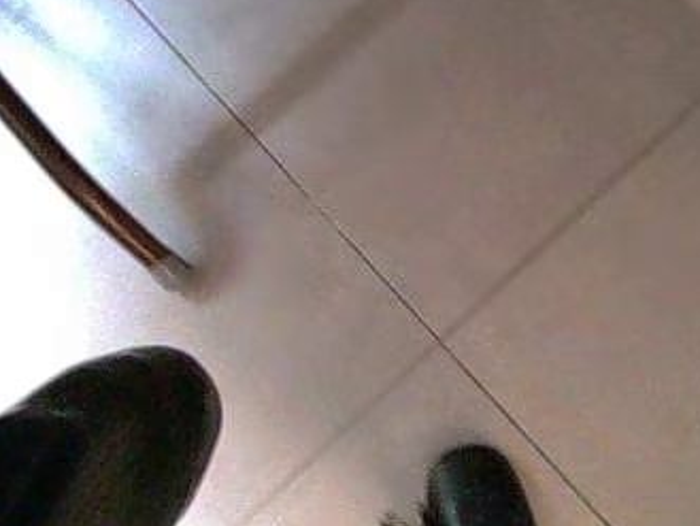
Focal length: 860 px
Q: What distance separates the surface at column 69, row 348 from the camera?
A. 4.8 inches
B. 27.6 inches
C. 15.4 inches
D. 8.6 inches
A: B
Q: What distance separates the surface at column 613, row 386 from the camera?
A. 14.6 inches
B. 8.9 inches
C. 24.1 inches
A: C
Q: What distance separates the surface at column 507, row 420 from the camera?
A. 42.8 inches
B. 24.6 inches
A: B
